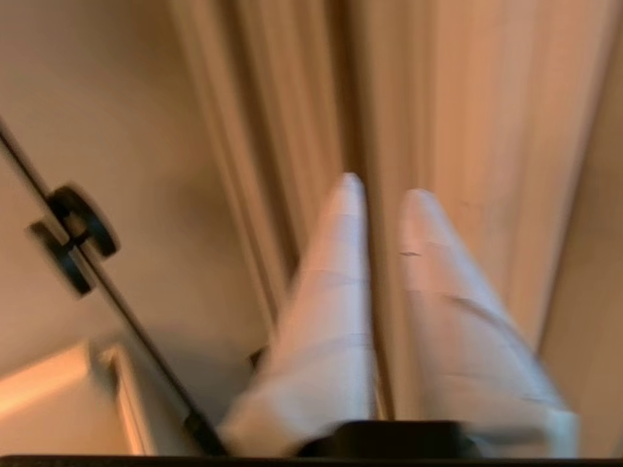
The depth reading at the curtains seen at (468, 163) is 43.7 cm.
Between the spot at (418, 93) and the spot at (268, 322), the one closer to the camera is the spot at (418, 93).
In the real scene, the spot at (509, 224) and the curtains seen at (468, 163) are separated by 8.8 cm, point to point.
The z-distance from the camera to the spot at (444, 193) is 47.7 cm.
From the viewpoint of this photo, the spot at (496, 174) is 42.4 cm away.
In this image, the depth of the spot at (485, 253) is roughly 47.9 cm.
